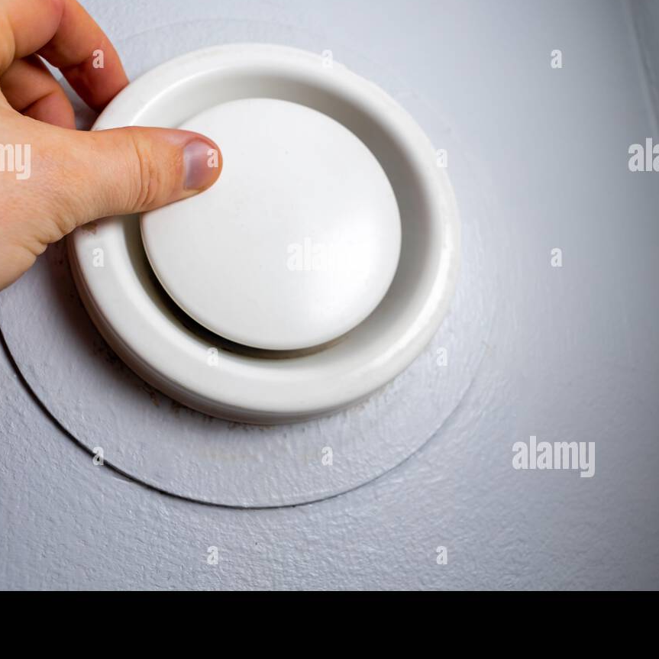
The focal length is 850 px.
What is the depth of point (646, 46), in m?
0.39
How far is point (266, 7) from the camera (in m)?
0.35
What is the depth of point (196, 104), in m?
0.32
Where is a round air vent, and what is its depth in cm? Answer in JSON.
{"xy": [275, 241], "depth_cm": 29.0}
